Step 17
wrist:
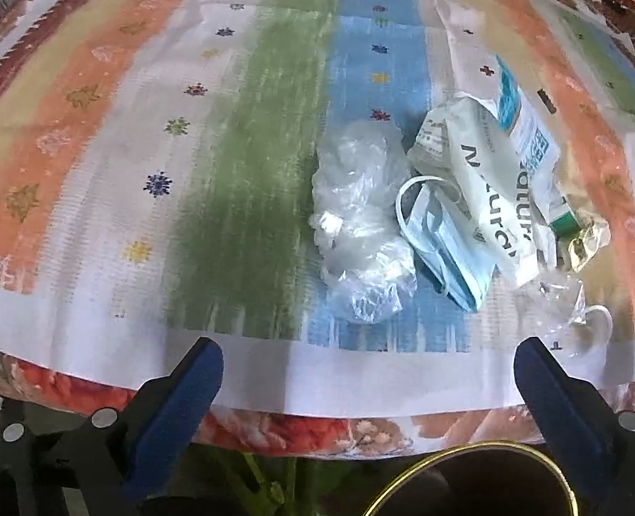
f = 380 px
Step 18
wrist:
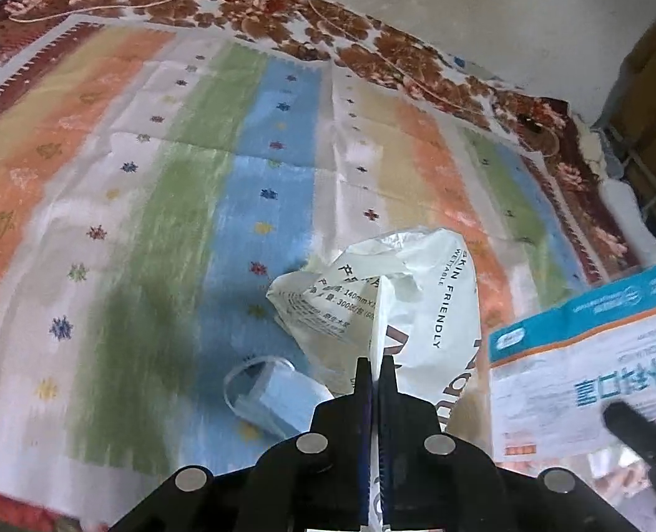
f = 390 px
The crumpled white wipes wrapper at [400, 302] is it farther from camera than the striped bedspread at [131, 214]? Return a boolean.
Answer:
False
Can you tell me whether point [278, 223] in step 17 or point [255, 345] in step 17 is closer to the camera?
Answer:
Point [255, 345] in step 17
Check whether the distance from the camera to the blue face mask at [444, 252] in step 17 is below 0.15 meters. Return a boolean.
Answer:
False
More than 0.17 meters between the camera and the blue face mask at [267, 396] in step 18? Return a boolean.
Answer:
True
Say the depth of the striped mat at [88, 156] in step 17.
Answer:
About 0.285 meters
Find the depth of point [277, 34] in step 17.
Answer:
About 0.387 meters
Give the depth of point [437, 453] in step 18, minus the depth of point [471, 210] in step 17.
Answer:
-0.150 meters
